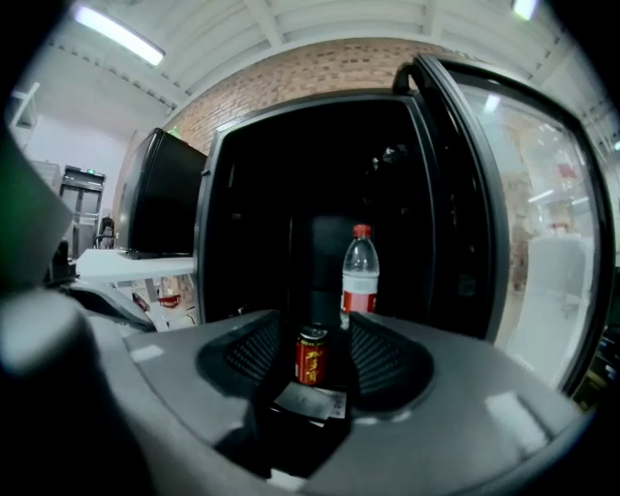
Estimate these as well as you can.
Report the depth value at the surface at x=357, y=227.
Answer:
24.3 cm.
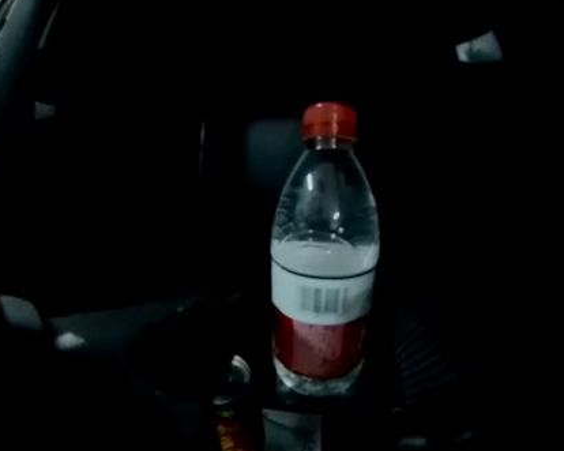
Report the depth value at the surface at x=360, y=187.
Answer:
9.3 cm.
